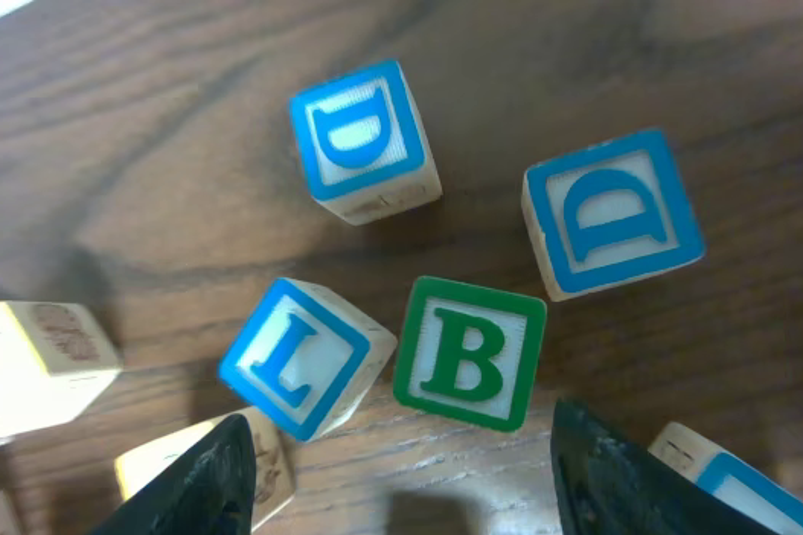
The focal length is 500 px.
Question: To separate the pale yellow-faced cube @ (32, 357) from the green block @ (473, 326) by inserting the gripper between them, on which side of the pale yellow-faced cube @ (32, 357) does it enter in the image, left or right?
Answer: right

Question: Sweeping the pale yellow-faced cube @ (32, 357) closer to the white block @ (310, 351): fingers go on which side of the pale yellow-faced cube @ (32, 357), left or right, in the camera view?
Answer: left

Question: Would pushing the green block @ (473, 326) to the right, as seen from the camera, move it toward the white block @ (310, 351)?
Answer: no

